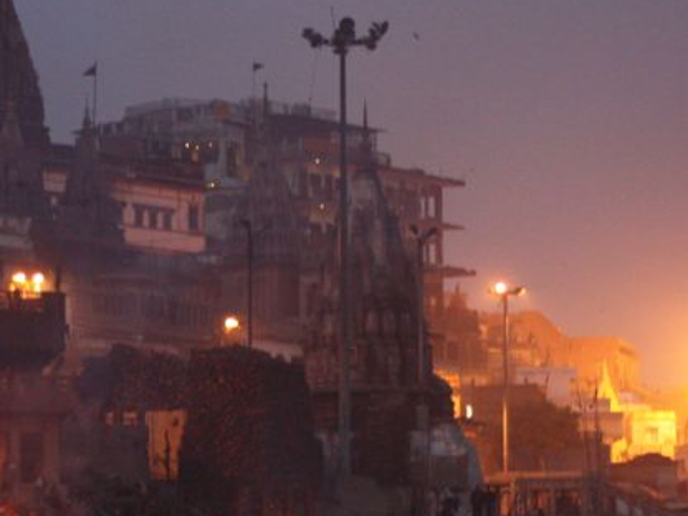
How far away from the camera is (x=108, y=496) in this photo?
6017 cm

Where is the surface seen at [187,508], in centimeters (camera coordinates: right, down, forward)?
(-402, 646, 6409)

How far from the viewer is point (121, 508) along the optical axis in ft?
195

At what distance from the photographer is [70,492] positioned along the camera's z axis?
60.0 meters

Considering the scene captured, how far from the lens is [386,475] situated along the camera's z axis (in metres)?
79.8

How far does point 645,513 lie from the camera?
78.5 meters

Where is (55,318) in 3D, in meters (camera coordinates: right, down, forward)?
(-8.49, 1.77, 73.21)

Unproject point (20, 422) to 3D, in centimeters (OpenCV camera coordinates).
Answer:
(-799, 406, 6129)

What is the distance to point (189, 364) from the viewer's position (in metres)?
73.9

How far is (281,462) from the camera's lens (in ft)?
234

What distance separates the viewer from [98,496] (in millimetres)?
59941

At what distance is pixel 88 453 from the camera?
6757cm

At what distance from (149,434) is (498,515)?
11888 millimetres
